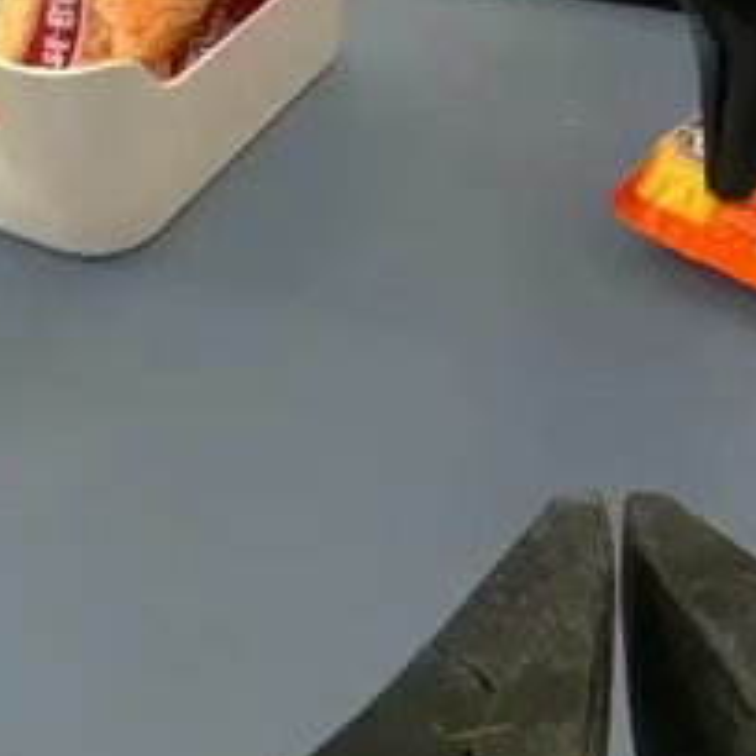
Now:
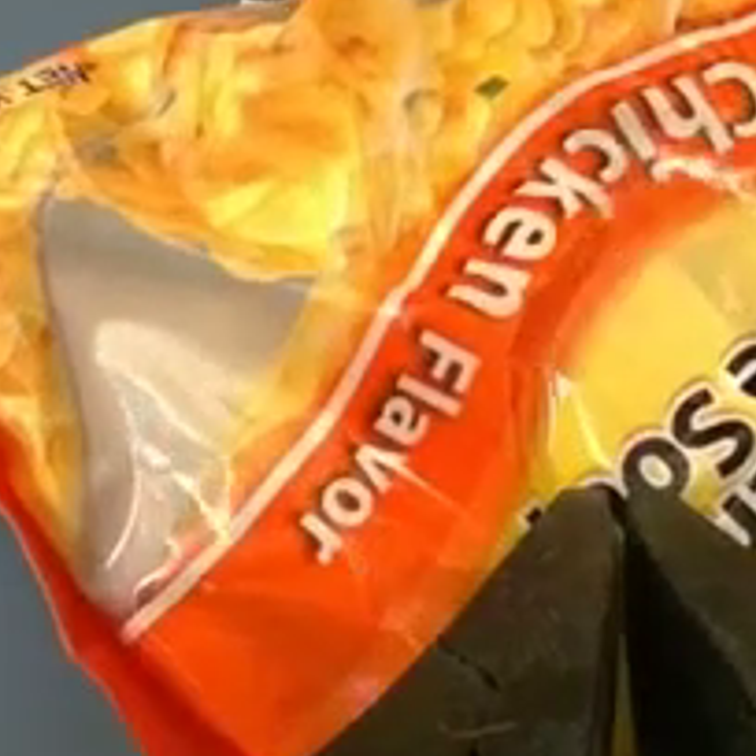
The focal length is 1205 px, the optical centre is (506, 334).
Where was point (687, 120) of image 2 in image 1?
hidden
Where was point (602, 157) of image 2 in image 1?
hidden
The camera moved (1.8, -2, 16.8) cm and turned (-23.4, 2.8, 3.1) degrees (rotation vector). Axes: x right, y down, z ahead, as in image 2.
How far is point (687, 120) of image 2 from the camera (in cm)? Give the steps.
Match in image 1: hidden, so can't triangulate
Depth ~ 12.0 cm
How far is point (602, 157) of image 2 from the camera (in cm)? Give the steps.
Match in image 1: hidden, so can't triangulate
Depth ~ 11.7 cm
